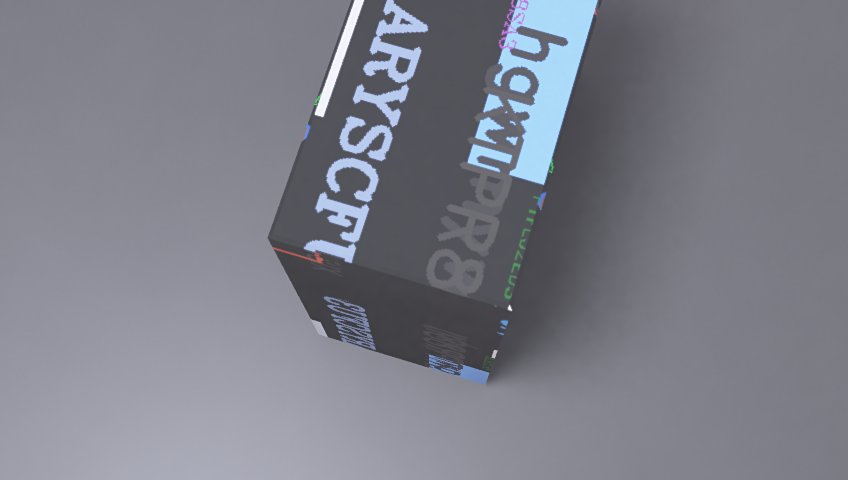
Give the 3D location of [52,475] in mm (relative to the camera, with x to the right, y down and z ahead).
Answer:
(-91, 58, 276)

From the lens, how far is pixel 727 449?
277mm

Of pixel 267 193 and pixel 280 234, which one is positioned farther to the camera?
pixel 267 193

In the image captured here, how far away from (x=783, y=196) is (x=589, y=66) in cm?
6.1

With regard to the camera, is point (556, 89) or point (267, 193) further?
point (267, 193)

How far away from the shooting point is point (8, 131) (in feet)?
0.982

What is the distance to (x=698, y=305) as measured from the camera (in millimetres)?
286

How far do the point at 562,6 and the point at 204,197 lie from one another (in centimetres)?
12.7

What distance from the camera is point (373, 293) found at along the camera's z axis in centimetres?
21.2

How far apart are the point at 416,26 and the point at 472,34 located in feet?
0.033

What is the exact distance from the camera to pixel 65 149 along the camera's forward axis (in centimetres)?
29.8

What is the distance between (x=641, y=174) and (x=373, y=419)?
0.094m

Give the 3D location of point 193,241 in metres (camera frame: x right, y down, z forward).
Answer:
(-0.060, 0.000, 0.291)

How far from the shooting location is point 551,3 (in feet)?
0.668

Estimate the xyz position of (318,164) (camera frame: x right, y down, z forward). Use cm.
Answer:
(-1.8, -1.3, 19.6)

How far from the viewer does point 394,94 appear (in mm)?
199

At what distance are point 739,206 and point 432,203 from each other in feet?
0.420

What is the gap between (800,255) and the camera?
11.40 inches

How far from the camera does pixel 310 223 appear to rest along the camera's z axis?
19.3 cm

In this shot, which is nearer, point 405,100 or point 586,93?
point 405,100

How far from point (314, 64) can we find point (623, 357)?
113 mm
